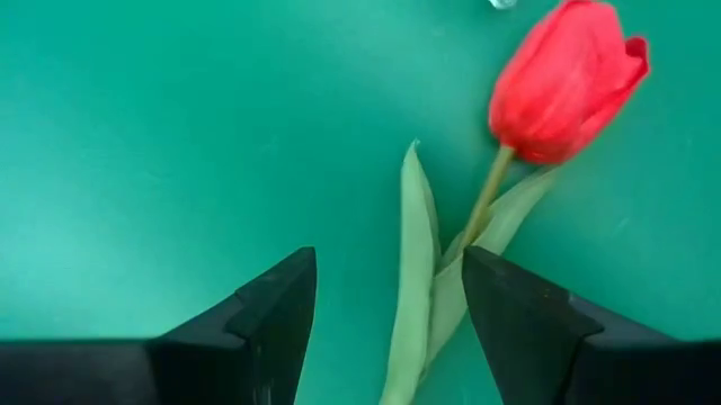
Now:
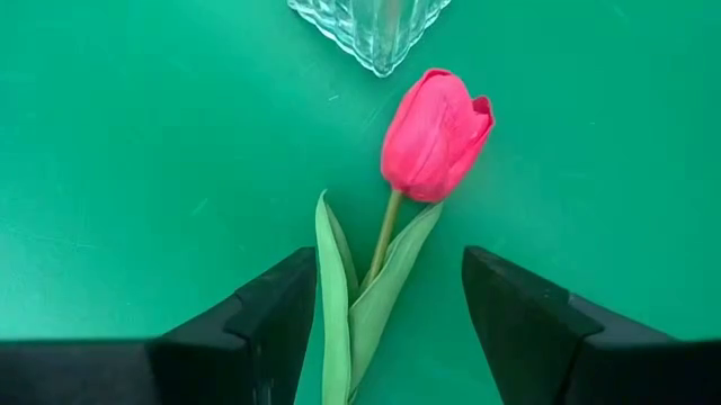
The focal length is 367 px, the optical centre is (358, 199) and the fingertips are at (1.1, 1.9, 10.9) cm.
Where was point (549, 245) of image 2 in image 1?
[687, 231]
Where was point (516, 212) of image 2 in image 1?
[652, 187]
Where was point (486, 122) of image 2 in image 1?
[638, 69]
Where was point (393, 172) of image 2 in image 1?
[510, 123]
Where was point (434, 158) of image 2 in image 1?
[570, 108]
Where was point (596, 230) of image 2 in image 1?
out of view
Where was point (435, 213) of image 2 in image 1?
[548, 179]
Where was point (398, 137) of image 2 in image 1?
[523, 79]
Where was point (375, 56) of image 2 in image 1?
out of view
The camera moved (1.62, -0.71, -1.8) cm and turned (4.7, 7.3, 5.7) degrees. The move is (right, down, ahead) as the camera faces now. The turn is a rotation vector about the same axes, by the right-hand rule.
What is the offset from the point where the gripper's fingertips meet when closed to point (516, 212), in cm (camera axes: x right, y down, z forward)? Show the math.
In image 1: (652, 187)
Lens distortion: small
Corrected for the turn = (652, 187) rotated by (-4.7, -7.3, -5.7) degrees = (581, 192)
Disparity in x = 581 - 516 = 65 px
Pixels from centre = 581 - 358 = 223 px
Depth = (focal length * move right - pixels from centre * move ahead) / disparity = (367 * 1.62 - 223 * (-1.8)) / 65 = (594.54 - (-401.4)) / 65 = 995.94 / 65 = 15.3 cm
Right of the camera = (x - centre x) * depth / focal length = (516 - 358) * 15.3 / 367 = 6.6 cm
Down from the camera = (y - centre y) * depth / focal length = (212 - 199) * 15.3 / 367 = 0.5 cm
Offset = (right, down, depth) - fingertips = (6.6, 0.5, 15.3) - (1.1, 1.9, 10.9) = (5.5, -1.4, 4.4) cm
Between the fingers? no
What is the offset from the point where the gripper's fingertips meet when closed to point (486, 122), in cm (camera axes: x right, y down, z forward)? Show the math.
In image 1: (638, 69)
Lens distortion: small
Corrected for the turn = (638, 69) rotated by (-4.7, -7.3, -5.7) degrees = (553, 89)
Disparity in x = 553 - 486 = 67 px
Pixels from centre = 553 - 358 = 195 px
Depth = (focal length * move right - pixels from centre * move ahead) / disparity = (367 * 1.62 - 195 * (-1.8)) / 67 = (594.54 - (-351)) / 67 = 945.54 / 67 = 14.1 cm
Right of the camera = (x - centre x) * depth / focal length = (486 - 358) * 14.1 / 367 = 4.9 cm
Down from the camera = (y - centre y) * depth / focal length = (122 - 199) * 14.1 / 367 = -3.0 cm
Offset = (right, down, depth) - fingertips = (4.9, -3.0, 14.1) - (1.1, 1.9, 10.9) = (3.8, -4.9, 3.2) cm
Between the fingers? no
